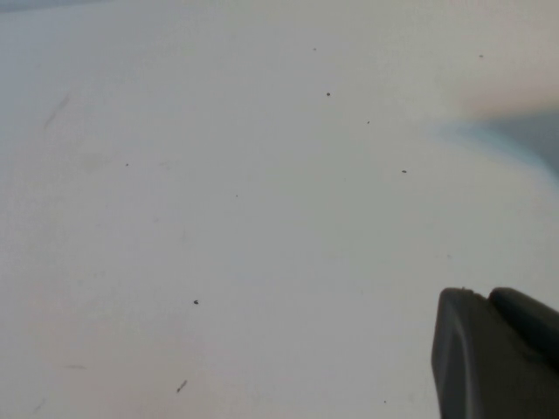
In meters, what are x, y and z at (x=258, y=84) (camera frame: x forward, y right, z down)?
(0.407, -0.014, -0.102)

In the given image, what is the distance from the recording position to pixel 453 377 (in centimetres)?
9.8

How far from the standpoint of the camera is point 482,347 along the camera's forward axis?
0.281ft

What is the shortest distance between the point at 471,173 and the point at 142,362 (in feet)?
0.705

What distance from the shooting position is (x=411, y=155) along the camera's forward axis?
0.336m

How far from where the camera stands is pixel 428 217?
299 mm

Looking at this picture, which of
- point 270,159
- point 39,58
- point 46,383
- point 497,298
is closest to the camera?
point 497,298

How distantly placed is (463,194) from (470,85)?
0.356 feet

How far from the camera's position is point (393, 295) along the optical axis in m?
0.267

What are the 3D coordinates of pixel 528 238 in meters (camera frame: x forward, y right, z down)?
(0.277, 0.132, 0.012)

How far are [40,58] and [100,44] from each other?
0.054 m

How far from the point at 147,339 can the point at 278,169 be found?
13.6 centimetres

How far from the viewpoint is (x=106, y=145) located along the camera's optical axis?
0.378 m

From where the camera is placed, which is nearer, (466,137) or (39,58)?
(466,137)

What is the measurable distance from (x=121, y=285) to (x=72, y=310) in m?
0.028

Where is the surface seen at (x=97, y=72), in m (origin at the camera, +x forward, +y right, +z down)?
(0.441, -0.148, -0.120)

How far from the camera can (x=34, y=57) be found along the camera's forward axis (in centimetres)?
47.4

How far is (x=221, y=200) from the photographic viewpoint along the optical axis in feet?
1.088

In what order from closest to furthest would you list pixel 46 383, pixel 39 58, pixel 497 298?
1. pixel 497 298
2. pixel 46 383
3. pixel 39 58

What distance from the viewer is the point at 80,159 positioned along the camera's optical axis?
0.372 metres

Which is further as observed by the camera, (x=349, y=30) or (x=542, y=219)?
(x=349, y=30)

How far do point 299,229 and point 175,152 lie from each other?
0.114 m

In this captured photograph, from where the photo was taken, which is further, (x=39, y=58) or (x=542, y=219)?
(x=39, y=58)
